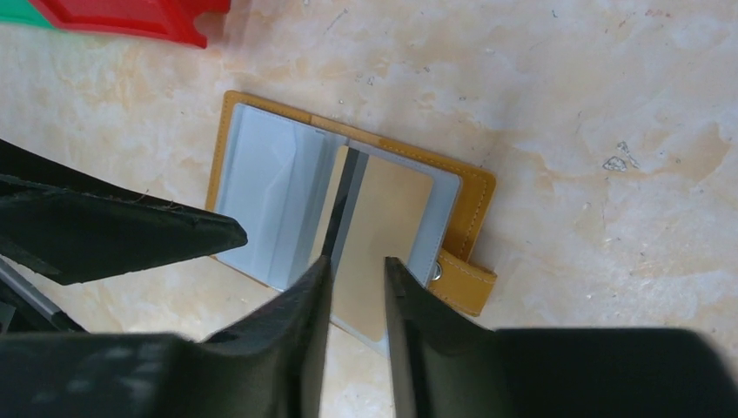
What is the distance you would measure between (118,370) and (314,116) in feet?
0.59

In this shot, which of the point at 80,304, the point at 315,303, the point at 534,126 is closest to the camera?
the point at 315,303

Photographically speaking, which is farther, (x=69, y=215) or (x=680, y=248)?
(x=680, y=248)

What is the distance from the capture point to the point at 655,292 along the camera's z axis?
5.86 inches

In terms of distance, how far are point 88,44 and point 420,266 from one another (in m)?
0.29

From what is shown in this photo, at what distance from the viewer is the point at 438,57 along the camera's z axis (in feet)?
0.57

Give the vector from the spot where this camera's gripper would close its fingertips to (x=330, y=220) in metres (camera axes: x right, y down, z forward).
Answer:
(-0.016, -0.016, 0.045)

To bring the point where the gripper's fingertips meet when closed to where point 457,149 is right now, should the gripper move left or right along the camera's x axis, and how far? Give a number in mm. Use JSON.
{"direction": "right", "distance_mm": 45}

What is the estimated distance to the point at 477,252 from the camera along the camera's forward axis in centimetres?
17.6

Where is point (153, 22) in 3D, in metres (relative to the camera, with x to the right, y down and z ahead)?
(-0.114, -0.100, 0.197)

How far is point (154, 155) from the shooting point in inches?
10.10

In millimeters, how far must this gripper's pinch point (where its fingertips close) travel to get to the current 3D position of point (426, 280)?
42

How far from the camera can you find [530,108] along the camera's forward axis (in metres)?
0.16

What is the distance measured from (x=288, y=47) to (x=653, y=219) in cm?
19.0

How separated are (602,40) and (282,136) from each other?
150mm

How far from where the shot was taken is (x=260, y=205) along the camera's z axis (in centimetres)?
20.9

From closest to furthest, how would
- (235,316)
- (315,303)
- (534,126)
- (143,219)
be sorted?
1. (315,303)
2. (143,219)
3. (534,126)
4. (235,316)

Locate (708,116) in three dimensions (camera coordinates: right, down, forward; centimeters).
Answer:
(12.4, -3.5, 13.6)

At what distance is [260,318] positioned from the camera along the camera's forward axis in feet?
0.28

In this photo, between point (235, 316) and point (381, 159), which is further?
point (235, 316)

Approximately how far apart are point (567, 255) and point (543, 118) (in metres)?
0.06

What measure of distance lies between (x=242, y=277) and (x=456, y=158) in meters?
0.15

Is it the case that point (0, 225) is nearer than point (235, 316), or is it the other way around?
point (0, 225)

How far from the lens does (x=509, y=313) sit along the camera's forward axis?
17.3cm

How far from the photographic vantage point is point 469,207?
173 millimetres

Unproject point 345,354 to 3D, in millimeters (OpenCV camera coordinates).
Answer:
(-14, 81, 213)

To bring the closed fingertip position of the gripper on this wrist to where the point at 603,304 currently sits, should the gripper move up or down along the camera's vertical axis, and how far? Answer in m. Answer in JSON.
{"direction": "down", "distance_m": 0.019}
